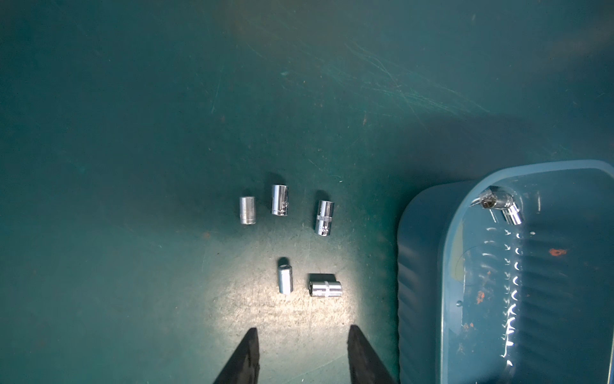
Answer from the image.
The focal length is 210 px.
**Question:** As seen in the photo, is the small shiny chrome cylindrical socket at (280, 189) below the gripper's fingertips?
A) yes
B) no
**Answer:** B

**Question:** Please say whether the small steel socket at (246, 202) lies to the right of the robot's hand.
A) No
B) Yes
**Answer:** A

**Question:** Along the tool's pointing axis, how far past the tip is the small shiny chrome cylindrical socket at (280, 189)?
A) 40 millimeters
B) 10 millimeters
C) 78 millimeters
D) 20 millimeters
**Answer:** C

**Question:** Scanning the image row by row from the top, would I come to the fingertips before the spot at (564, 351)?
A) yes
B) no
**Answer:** A

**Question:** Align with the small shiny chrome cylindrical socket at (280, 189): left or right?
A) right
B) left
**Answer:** B

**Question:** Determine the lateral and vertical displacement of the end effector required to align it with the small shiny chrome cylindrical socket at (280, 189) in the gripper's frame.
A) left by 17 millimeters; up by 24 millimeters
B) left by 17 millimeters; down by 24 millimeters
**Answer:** A

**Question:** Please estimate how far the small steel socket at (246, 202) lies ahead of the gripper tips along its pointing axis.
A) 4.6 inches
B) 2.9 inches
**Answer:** B

